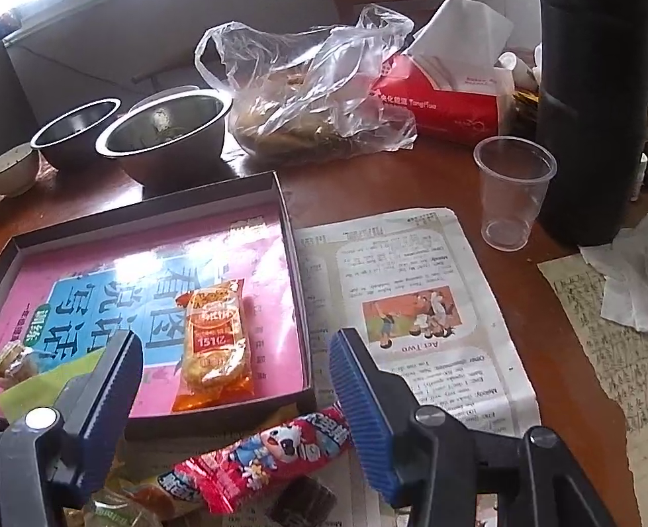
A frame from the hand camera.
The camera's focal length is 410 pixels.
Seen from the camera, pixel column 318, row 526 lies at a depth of 0.183 meters.
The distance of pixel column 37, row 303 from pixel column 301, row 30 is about 1.238 meters.
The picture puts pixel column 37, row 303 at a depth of 0.310 meters.
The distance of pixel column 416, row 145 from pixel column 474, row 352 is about 0.273 meters.
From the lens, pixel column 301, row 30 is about 1.211 meters away.
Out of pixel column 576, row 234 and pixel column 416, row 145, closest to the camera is pixel column 576, row 234.
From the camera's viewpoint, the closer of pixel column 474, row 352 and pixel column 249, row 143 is pixel column 474, row 352.
